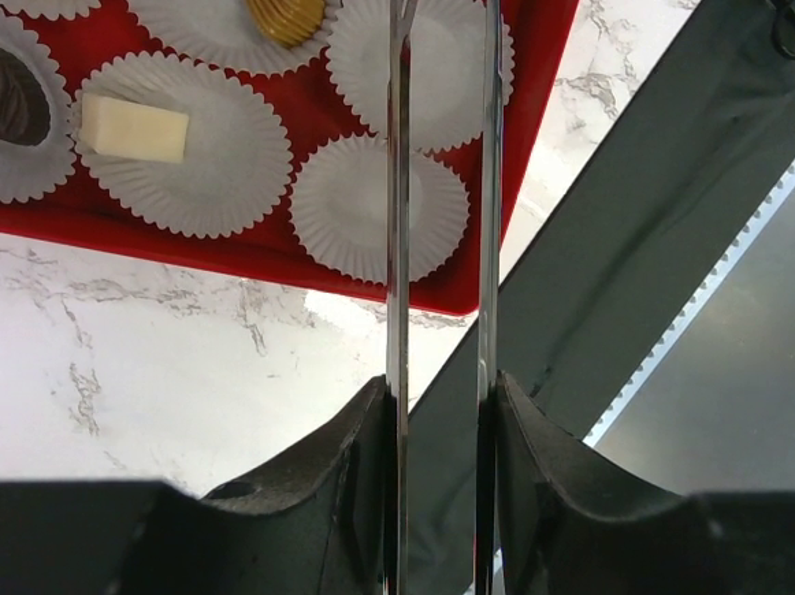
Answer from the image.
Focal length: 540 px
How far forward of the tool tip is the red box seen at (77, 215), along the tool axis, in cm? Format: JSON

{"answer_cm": 8.5}

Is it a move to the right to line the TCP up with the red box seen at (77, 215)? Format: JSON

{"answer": false}

